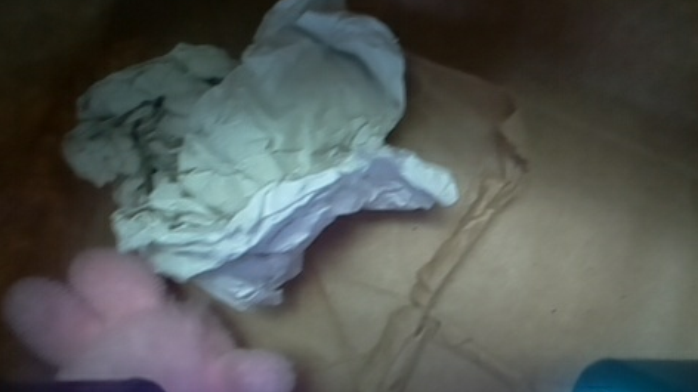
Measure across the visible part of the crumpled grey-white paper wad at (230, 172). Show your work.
True span ≈ 5.8 cm
Edge pixels: (113, 224), (406, 96)
Apparent span = √((406 − 113)² + (224 − 96)²) = 320 px
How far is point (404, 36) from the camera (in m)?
0.115
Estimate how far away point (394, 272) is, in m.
0.115
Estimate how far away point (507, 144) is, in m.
0.100
